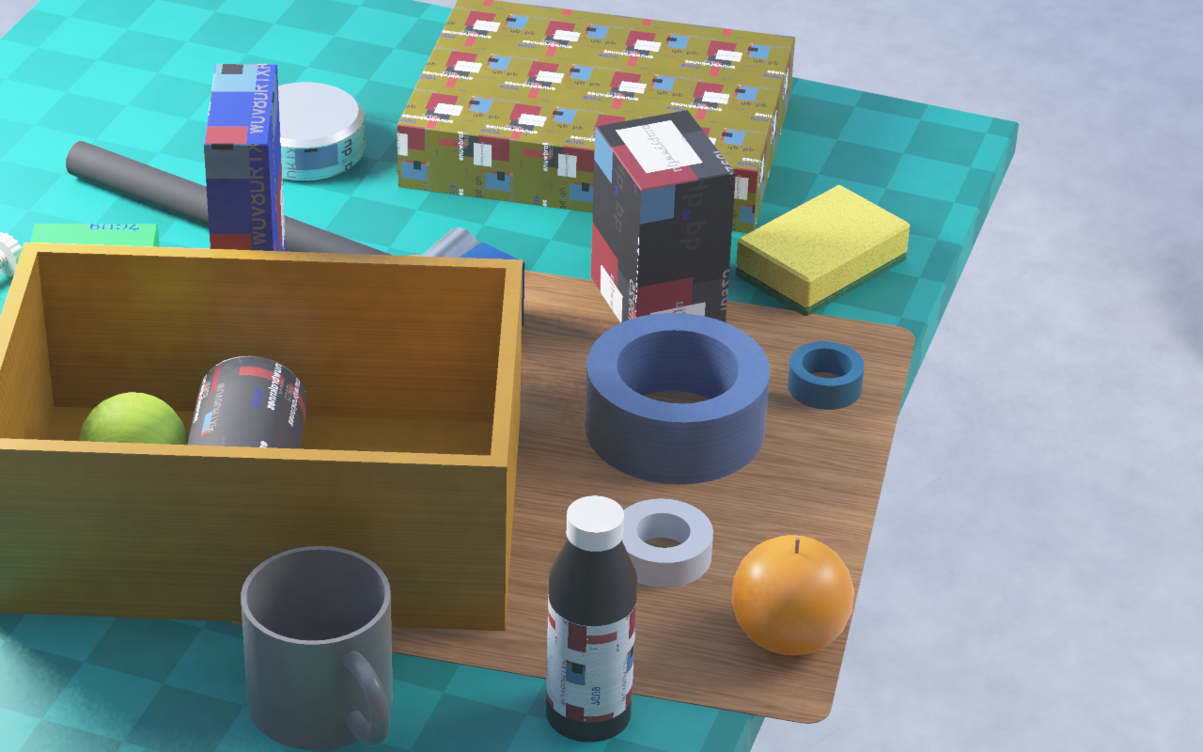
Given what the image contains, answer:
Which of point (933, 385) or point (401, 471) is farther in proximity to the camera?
point (933, 385)

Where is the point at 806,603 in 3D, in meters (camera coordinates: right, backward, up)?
(0.114, -1.599, -0.126)

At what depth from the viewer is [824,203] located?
196.0 centimetres

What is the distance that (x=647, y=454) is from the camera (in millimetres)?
1750

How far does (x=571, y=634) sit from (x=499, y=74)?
62.1cm

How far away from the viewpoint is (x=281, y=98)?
6.698 feet

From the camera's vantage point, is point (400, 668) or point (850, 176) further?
point (850, 176)

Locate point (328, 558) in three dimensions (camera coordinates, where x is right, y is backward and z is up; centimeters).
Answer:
(-15.0, -158.7, -10.1)

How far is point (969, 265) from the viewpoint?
10.510 feet

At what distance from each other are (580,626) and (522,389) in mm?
331

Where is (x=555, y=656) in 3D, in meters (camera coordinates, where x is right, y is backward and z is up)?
(-0.025, -1.553, -0.151)

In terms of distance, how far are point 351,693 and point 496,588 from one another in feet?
0.394

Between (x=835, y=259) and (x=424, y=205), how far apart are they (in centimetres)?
29.6

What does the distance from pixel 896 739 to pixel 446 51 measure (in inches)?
33.71

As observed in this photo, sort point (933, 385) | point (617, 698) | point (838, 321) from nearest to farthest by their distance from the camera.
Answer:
point (617, 698)
point (838, 321)
point (933, 385)

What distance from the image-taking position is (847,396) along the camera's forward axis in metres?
1.823

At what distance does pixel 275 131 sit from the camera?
1778 mm

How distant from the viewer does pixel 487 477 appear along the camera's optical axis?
62.27 inches

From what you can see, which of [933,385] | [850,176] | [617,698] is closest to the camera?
[617,698]

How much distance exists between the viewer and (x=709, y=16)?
363.2 cm

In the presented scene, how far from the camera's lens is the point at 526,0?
3651 mm

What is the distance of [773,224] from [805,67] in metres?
1.630

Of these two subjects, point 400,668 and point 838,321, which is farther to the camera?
point 838,321
